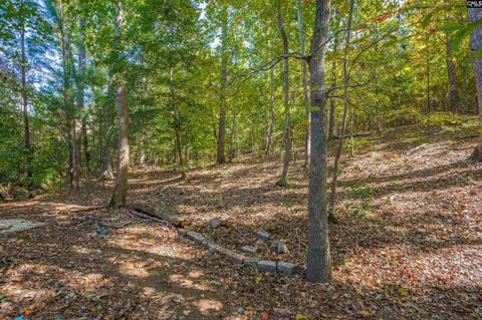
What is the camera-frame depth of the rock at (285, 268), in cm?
417.6
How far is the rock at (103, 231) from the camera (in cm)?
549.2
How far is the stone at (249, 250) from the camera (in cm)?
494.9
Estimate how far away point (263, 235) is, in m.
5.348
